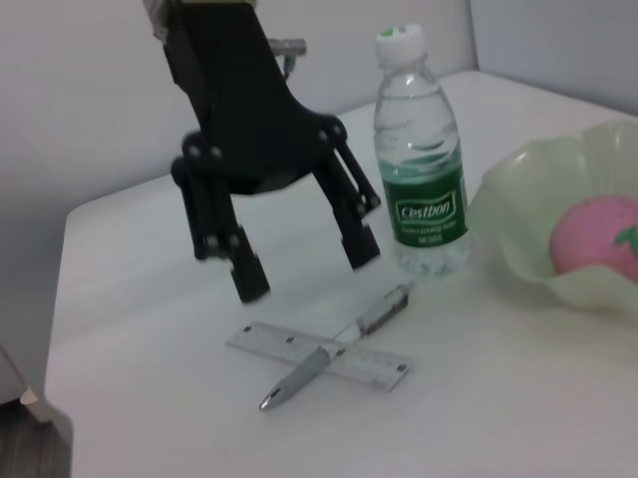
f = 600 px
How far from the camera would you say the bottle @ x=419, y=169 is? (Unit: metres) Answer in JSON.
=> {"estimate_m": 0.413}
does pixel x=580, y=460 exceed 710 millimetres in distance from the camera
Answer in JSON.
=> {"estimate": false}
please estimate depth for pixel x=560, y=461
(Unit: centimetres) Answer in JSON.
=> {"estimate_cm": 29.8}
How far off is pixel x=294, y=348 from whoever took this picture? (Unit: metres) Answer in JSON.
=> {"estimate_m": 0.422}
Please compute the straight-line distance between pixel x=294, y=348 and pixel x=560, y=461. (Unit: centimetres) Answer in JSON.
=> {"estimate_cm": 18.7}
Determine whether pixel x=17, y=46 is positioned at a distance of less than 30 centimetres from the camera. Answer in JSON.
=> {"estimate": false}
